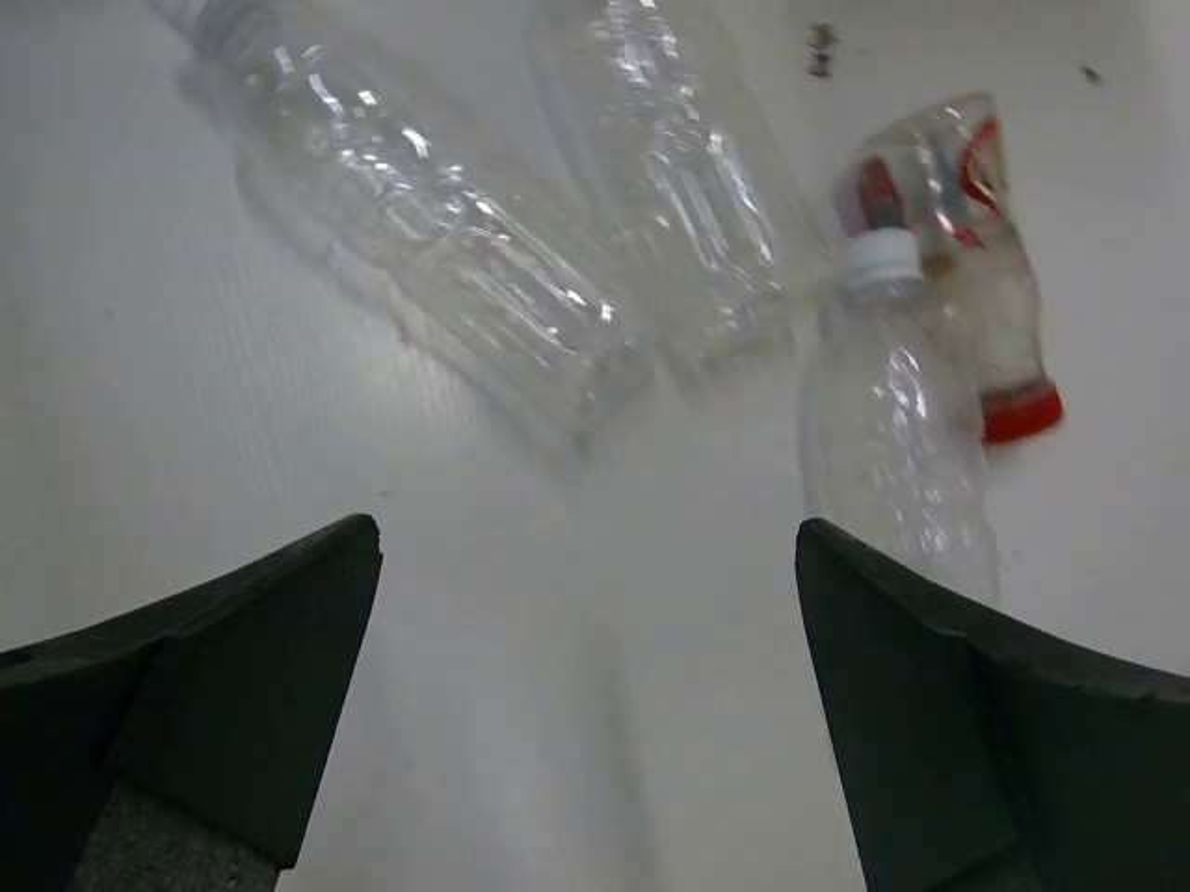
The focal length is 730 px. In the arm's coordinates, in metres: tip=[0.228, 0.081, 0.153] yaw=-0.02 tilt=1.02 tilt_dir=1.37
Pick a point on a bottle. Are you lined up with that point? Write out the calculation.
Bottle: pixel (889, 407)
Going straight down, the gripper lands at: (493, 530)
Gap right in the image ≈ 0.155 m
Gap up in the image ≈ 0.051 m
Image right, in the arm's axes = (cos(yaw), sin(yaw)) = (cos(-0.02), sin(-0.02)) = (1.000, -0.020)
Image up, in the arm's axes = (-sin(yaw), cos(yaw)) = (0.020, 1.000)
Move = gap right · image right + gap up · image up = 0.155 · (1.000, -0.020) + 0.051 · (0.020, 1.000) = (0.156, 0.048) m
Target = tip + move = (0.228, 0.081) + (0.156, 0.048) = (0.384, 0.129) m
Length of the move = √(0.156² + 0.048²) = 0.163 m
Lined up (within 0.02 m)? 0.163 ≥ 0.02, so no
